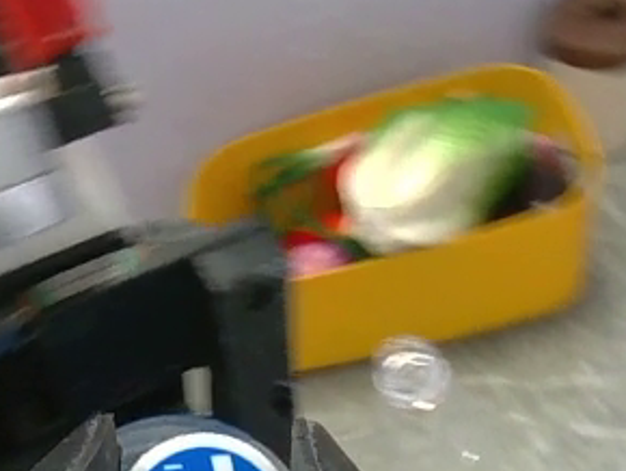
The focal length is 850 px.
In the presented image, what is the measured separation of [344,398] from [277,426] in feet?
1.504

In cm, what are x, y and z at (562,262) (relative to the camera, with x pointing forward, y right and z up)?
(63.6, 17.9, -2.1)

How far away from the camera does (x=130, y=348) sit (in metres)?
0.204

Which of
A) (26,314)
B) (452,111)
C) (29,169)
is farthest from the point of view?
(452,111)

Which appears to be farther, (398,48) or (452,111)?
(398,48)

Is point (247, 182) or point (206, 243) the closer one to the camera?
point (206, 243)

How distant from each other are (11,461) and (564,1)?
729 mm

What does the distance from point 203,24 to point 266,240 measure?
0.553 m

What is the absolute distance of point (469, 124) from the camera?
635mm

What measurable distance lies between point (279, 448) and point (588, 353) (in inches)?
18.67

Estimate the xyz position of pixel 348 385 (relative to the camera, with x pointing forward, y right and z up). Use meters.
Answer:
(0.682, 0.028, -0.122)

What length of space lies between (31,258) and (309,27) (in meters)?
0.598

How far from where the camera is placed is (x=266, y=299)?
20.3 cm

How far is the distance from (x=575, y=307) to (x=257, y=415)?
51.7 cm

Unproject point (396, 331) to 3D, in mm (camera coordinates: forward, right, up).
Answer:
(658, 63, -75)

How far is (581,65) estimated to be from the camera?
762mm

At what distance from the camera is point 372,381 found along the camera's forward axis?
0.677 m

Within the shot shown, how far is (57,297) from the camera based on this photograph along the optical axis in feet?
0.623

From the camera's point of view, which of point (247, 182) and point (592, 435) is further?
point (247, 182)

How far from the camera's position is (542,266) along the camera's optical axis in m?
0.633

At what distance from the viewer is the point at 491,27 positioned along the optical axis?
2.691 ft

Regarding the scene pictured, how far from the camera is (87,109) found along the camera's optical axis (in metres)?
0.155

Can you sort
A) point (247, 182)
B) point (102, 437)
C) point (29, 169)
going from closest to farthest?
point (102, 437)
point (29, 169)
point (247, 182)
